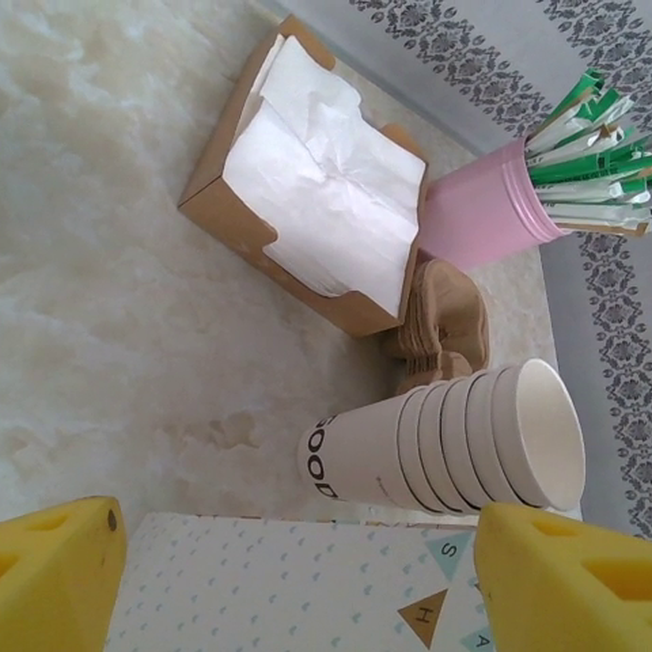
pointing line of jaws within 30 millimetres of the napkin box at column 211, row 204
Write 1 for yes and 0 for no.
0
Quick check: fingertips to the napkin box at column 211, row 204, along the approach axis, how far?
12.6 inches ahead.
